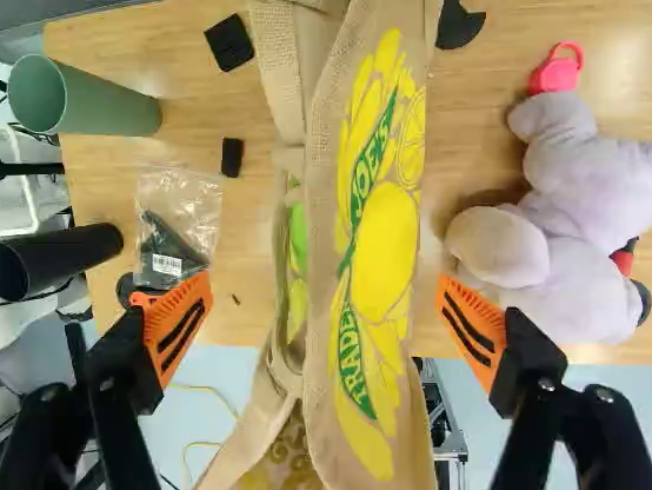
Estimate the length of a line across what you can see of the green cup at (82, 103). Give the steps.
Real span ~ 7.5 cm
Edge pixels: (72, 133), (93, 76)
Span in pixels = sqrt((93 - 72)**2 + (133 - 76)**2) = 61 px
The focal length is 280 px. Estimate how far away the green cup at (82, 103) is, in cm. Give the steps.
Distance = focal length * real span / span in pixels = 280 * 7.5 / 61 = 34.4 cm
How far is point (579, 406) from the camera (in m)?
0.073
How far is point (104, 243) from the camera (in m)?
0.475
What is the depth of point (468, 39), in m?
0.366
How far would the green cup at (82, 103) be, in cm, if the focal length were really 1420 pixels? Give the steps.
Distance = focal length * real span / span in pixels = 1420 * 7.5 / 61 = 174.6 cm
